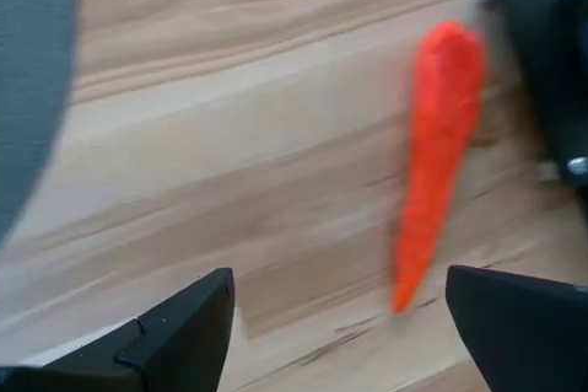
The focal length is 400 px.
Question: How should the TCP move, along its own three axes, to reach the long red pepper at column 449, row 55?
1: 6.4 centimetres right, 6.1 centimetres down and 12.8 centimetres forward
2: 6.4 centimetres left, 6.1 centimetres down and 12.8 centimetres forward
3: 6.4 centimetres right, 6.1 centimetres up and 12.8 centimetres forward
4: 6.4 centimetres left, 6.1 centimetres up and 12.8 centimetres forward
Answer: 3: 6.4 centimetres right, 6.1 centimetres up and 12.8 centimetres forward

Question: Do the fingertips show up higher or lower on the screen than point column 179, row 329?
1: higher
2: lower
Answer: 1: higher

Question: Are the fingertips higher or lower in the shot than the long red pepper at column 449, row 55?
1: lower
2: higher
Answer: 1: lower

